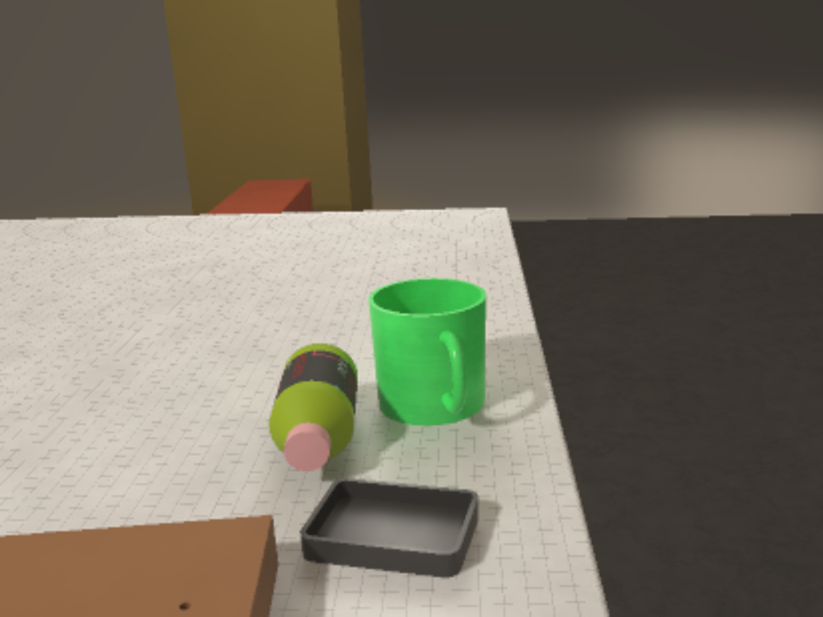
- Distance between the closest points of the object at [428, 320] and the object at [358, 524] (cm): 8.5cm
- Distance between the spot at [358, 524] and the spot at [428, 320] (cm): 16.4cm
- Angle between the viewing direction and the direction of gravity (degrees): 70°
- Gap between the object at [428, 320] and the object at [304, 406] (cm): 1.4cm
